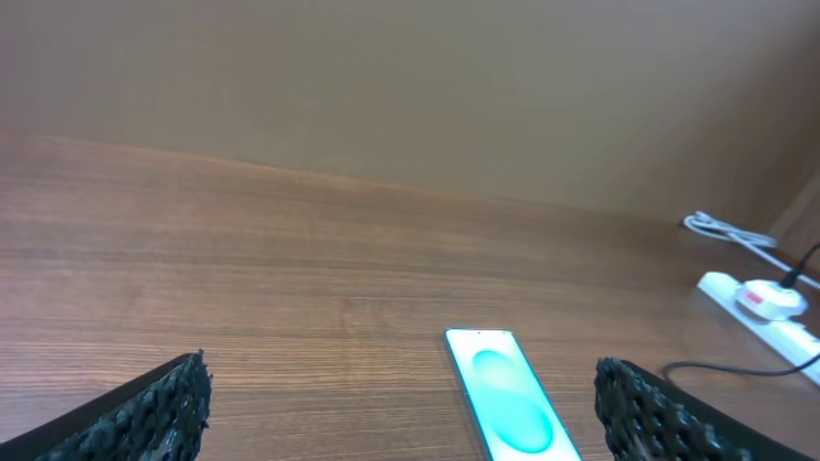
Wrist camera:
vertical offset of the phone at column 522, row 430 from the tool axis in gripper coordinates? Down 19.2 cm.
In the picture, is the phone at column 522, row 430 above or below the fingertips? Below.
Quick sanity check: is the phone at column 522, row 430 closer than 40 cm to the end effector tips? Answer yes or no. Yes.
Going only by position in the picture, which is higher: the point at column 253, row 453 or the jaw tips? The jaw tips.
